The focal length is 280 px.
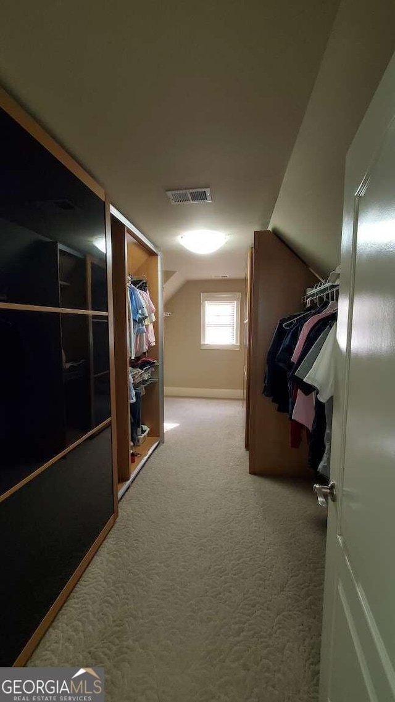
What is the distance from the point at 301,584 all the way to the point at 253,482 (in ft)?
3.30

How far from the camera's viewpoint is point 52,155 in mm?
1259

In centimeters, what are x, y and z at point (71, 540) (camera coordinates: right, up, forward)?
(-67, -100, 146)

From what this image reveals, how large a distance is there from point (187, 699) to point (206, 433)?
265 cm

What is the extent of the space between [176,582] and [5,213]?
196 centimetres

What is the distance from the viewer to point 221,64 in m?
0.98

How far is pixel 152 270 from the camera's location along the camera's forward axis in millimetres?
3080

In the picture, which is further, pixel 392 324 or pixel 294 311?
pixel 294 311

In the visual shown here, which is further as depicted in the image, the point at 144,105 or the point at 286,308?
the point at 286,308

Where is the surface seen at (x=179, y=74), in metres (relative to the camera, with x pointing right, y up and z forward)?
(-0.06, 1.02, 1.02)

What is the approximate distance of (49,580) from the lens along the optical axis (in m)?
1.29

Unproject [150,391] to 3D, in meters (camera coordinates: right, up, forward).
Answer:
(-0.55, -0.47, 3.24)

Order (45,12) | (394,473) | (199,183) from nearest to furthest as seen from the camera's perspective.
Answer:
1. (394,473)
2. (45,12)
3. (199,183)

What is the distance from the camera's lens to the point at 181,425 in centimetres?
400

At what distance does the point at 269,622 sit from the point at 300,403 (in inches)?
43.2

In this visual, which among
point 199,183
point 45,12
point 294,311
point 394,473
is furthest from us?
point 294,311

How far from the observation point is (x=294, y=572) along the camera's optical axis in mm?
1586

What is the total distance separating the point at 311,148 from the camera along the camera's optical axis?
1318 mm

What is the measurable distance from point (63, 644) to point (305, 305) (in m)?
2.59

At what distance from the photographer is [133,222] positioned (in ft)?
7.82

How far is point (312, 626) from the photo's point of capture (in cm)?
130

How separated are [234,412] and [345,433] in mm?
3836

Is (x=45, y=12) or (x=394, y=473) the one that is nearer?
(x=394, y=473)
